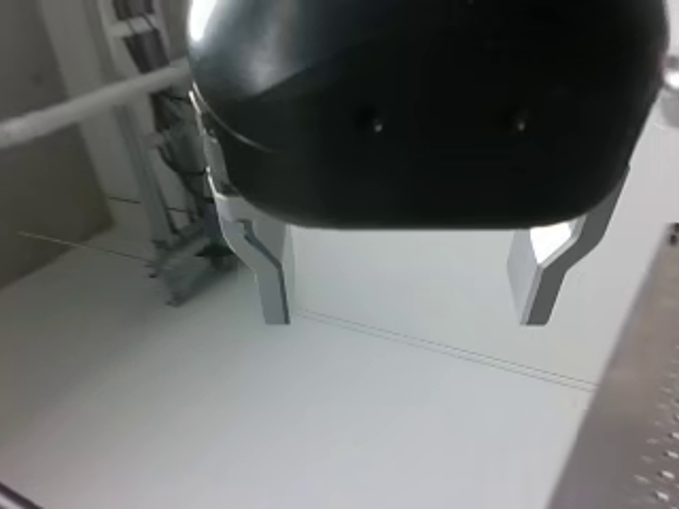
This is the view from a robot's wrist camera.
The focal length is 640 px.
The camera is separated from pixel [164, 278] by 6.8 feet.
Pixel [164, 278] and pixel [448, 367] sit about 3.1 feet from each other.
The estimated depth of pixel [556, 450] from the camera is 4.5 feet.
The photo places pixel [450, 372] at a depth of 5.4 feet.
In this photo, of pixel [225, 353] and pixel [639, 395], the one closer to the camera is pixel [639, 395].
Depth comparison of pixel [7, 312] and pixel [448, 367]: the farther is pixel [7, 312].
